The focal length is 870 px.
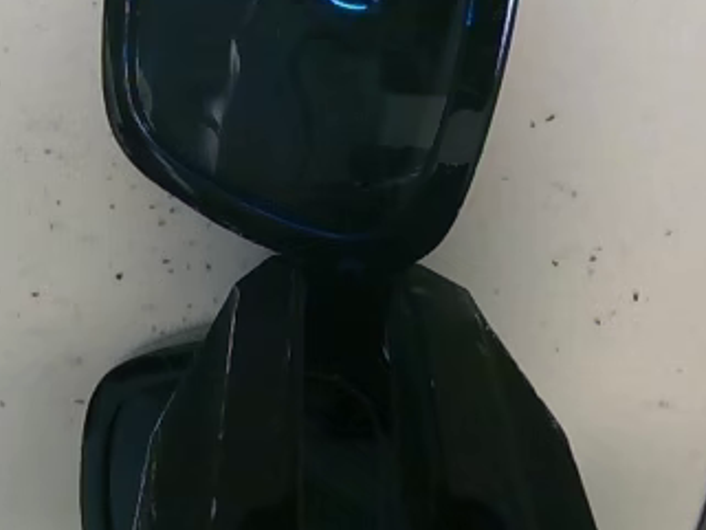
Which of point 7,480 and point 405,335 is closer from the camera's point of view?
point 405,335

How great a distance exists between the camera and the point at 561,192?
14.5 cm

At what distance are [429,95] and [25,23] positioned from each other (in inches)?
2.24

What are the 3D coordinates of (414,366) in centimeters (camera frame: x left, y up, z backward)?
(-0.7, -1.2, -10.2)

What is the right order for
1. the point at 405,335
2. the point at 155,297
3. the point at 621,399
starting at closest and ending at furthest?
the point at 405,335 → the point at 155,297 → the point at 621,399

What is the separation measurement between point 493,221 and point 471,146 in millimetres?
31

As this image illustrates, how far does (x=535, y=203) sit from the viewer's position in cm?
14.5

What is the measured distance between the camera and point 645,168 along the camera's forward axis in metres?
0.147

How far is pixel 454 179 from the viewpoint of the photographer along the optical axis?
116mm

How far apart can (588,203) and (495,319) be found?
0.025 m

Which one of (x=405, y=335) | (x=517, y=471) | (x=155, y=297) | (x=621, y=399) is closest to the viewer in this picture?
(x=517, y=471)

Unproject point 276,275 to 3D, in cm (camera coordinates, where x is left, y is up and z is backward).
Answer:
(1.1, -0.2, -11.9)

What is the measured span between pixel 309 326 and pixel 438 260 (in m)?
0.030

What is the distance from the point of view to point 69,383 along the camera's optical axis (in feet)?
0.445

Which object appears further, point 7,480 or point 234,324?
point 7,480

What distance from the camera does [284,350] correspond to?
0.103 meters

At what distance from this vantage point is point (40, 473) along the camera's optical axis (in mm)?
140

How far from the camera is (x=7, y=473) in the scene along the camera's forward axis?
0.455 ft

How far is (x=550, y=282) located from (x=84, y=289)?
7.7 centimetres

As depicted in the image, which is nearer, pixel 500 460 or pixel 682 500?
pixel 500 460

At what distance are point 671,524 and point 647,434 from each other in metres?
0.022

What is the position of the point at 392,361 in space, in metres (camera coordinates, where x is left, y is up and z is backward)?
(-0.005, -0.012, -0.108)

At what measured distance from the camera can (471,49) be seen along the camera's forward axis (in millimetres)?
111
